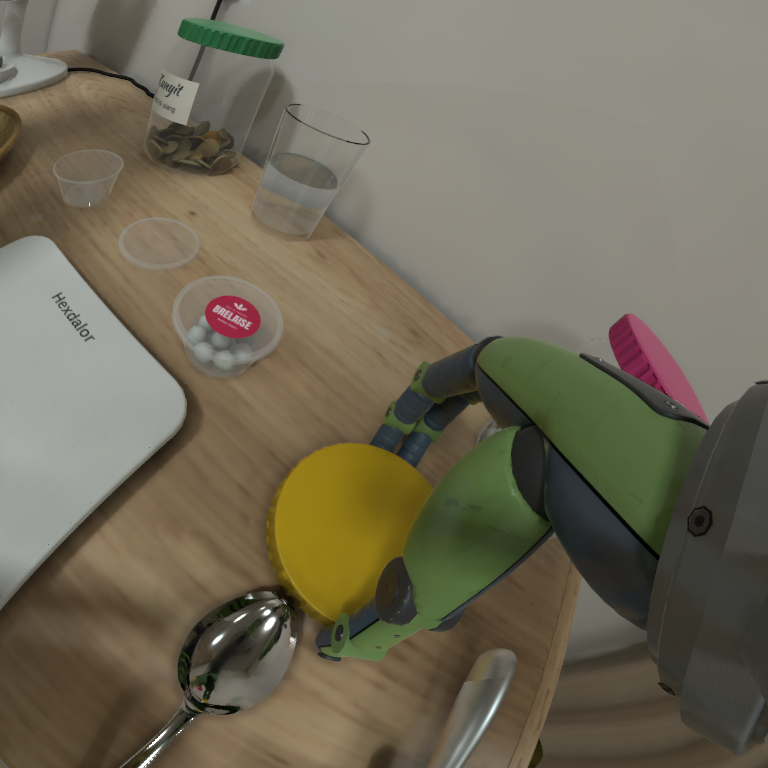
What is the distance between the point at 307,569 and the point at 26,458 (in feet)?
0.421

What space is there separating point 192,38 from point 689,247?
431 mm

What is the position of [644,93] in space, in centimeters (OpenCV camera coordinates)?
(19.7, -22.0, 18.3)

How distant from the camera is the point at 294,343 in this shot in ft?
0.784

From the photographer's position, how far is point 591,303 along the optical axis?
0.295m

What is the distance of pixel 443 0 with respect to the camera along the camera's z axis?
204 millimetres

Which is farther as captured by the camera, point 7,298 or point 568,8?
point 568,8

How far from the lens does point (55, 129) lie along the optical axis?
23.0 cm

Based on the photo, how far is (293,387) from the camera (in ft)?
0.720

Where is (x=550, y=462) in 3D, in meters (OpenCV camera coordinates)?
(0.033, 0.015, 0.069)

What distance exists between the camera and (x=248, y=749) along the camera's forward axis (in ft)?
0.322

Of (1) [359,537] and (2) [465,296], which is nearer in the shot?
(1) [359,537]

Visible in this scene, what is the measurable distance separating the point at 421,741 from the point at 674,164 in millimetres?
406

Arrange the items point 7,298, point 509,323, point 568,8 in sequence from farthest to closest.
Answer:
point 509,323, point 568,8, point 7,298

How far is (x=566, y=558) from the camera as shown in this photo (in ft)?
0.821

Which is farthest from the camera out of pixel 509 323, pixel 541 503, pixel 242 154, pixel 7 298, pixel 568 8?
pixel 242 154

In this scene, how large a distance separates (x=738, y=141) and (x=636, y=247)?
13.6 centimetres

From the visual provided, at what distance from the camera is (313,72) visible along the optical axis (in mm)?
288

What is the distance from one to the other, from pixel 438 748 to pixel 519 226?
35.5cm

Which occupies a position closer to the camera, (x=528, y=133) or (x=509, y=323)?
(x=528, y=133)

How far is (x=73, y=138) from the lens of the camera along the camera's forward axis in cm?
23.6

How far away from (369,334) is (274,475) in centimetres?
13.6

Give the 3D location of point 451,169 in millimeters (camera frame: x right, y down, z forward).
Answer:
(58, -185, 292)
